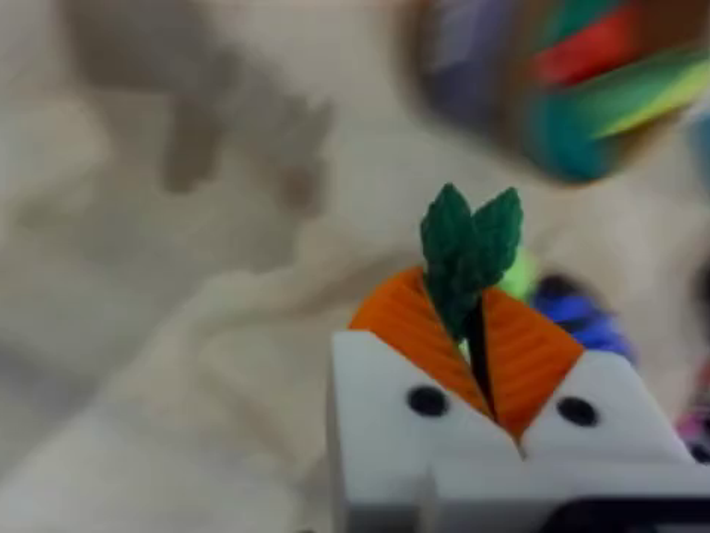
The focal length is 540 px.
What's the z-distance of pixel (253, 239) from the camera? Tell me briefly. Estimated at 30.8 cm.
What's the camera depth reading for pixel (411, 64)? Tell me briefly. It's roughly 31.0 cm from the lens.
Find the distance between pixel (246, 436) and the camera. Tell me briefly. 37.0 cm or so.
How distant is pixel (169, 245) from pixel (246, 436)? Tell me briefly. About 16.0 cm.
What's the camera depth reading for pixel (169, 245)? Tell me briefly. It's roughly 28.0 cm from the lens.
the depth at pixel (664, 43)? Tell me briefly. Approximately 29.3 cm.
Need depth of pixel (258, 179) from the camera. Tell me briefly. It's roughly 29.3 cm from the lens.
How much distance separates the camera from pixel (265, 261)? Tell me briefly. Looks like 31.9 cm.
